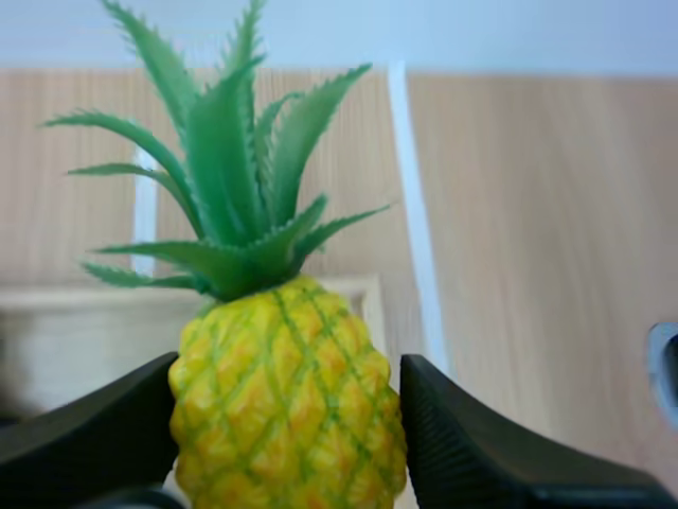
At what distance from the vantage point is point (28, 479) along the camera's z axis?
6.2cm

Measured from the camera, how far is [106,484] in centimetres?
7.9

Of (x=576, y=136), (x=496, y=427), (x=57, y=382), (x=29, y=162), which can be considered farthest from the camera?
(x=576, y=136)

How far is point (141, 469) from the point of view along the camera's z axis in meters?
0.09

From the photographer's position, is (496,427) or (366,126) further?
(366,126)

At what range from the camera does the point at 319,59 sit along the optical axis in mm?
274

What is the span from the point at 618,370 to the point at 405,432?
212 millimetres

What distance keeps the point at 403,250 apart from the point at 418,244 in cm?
1.1

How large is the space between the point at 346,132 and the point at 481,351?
0.529ft

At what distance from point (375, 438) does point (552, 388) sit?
19.2 cm

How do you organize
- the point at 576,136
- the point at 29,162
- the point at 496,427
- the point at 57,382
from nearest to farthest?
the point at 496,427
the point at 57,382
the point at 29,162
the point at 576,136

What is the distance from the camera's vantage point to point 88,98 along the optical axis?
0.832 ft

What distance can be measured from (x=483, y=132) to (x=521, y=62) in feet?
0.21

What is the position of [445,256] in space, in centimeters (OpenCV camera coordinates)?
(6.4, -0.2, 25.5)

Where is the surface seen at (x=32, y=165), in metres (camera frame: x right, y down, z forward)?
(-0.182, -0.055, 0.239)

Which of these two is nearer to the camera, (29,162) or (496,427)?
(496,427)

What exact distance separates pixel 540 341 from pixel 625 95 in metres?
0.20

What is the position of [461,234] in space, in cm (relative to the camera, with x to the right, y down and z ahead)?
(7.6, -1.5, 26.0)

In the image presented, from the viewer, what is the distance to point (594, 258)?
26.7 cm

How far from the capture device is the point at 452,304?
24.8cm

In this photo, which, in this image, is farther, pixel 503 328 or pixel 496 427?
pixel 503 328

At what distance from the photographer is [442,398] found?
0.09 meters

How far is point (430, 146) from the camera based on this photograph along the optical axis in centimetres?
27.3
